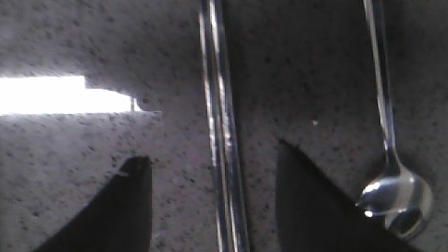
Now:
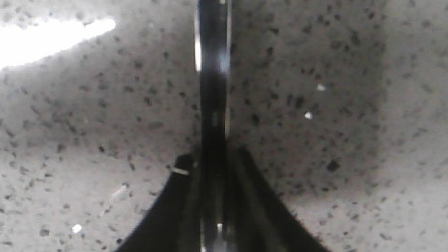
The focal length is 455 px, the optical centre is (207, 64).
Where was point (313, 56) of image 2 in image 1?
out of view
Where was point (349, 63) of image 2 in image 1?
out of view
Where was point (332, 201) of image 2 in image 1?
out of view
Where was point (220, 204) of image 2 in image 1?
on the gripper
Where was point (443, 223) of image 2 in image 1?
out of view
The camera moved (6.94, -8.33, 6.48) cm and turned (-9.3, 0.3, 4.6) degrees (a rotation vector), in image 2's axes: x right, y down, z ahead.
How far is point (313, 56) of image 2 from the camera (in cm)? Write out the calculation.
In image 1: out of view, so can't triangulate
Depth by eye ~ 11.7 cm
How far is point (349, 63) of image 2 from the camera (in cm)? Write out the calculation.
In image 1: out of view, so can't triangulate
Depth by eye ~ 11.9 cm
